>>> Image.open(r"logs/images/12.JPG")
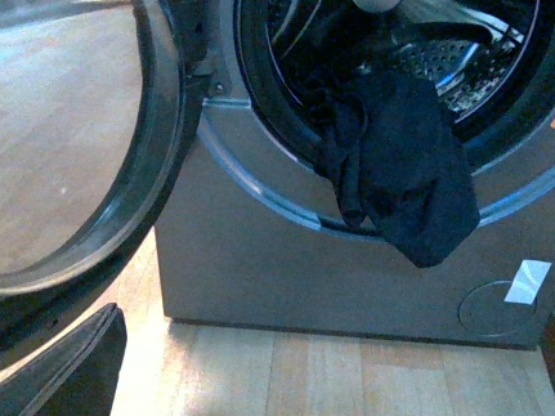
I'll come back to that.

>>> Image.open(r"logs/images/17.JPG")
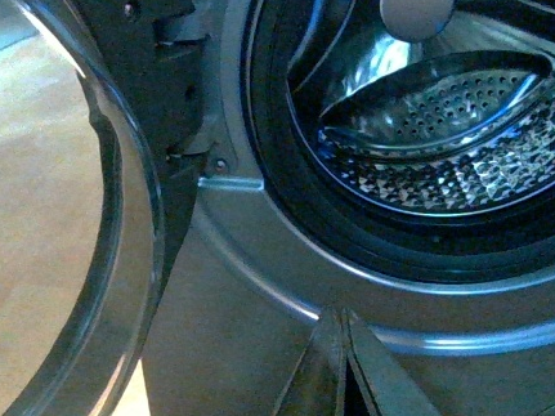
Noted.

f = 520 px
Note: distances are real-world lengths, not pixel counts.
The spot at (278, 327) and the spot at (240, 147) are 197 millimeters apart.
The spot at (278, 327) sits 515 millimeters from the camera.
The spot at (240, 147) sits 419 millimeters from the camera.
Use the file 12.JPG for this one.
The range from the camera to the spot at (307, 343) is 810 millimeters.
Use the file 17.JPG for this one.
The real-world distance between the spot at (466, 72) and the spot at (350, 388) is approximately 820 millimeters.
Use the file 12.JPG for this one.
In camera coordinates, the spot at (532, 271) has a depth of 706 millimeters.
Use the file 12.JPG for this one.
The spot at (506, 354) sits 807 millimeters from the camera.
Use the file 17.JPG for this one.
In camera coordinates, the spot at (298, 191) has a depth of 447 millimeters.
